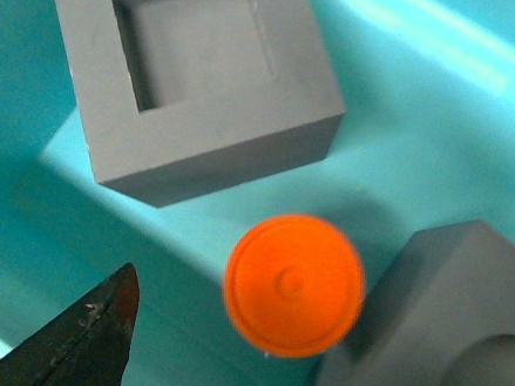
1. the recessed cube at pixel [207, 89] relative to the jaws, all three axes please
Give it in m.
left: 0.036 m, up: 0.010 m and forward: 0.087 m
